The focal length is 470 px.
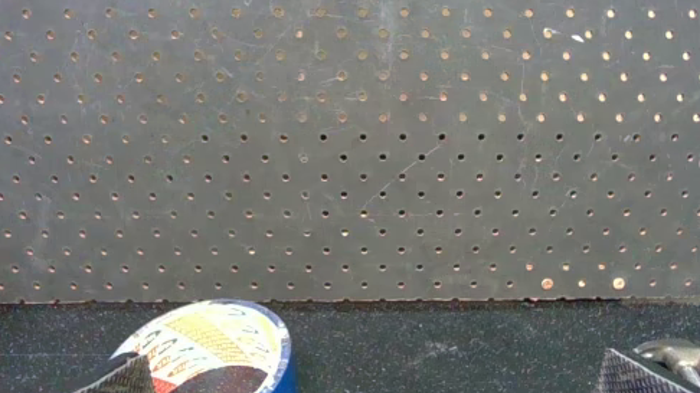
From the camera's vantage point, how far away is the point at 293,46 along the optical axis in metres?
0.296

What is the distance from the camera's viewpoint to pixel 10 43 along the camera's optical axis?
0.309 m

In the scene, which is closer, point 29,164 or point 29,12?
point 29,12

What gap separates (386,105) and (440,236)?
9.5 cm

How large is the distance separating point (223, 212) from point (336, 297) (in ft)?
0.321

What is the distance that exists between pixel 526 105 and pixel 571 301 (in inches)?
5.66

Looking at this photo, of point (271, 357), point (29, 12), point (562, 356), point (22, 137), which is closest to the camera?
point (271, 357)

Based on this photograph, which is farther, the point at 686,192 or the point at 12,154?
the point at 12,154

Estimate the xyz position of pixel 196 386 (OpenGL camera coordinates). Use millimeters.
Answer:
(-87, -108, -268)

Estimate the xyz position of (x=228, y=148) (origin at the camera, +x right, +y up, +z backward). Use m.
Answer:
(-0.079, 0.031, -0.315)

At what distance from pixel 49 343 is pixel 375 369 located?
0.213 meters

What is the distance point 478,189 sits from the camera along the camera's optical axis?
30.9 centimetres

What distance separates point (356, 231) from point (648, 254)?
0.664 ft

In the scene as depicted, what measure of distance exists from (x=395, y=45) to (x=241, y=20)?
0.311 ft

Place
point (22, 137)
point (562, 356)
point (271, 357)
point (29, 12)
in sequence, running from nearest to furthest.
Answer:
point (271, 357) < point (562, 356) < point (29, 12) < point (22, 137)

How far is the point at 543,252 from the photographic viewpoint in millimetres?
317

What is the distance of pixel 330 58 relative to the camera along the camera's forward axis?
0.296 metres

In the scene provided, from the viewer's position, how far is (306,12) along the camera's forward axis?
11.43 inches

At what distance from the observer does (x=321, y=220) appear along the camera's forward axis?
32.2 centimetres

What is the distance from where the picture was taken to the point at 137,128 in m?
0.316

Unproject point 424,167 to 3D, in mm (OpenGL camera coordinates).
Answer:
(49, 19, -308)

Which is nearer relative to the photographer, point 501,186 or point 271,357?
point 271,357

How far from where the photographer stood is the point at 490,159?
304 millimetres
